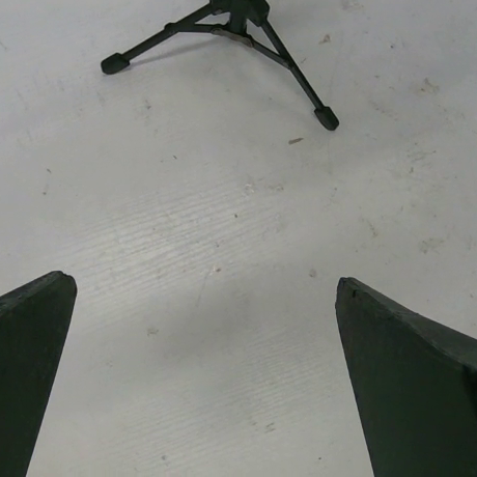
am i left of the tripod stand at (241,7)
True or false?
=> True
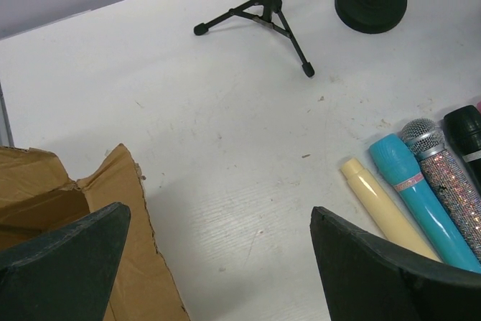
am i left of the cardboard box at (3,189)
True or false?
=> False
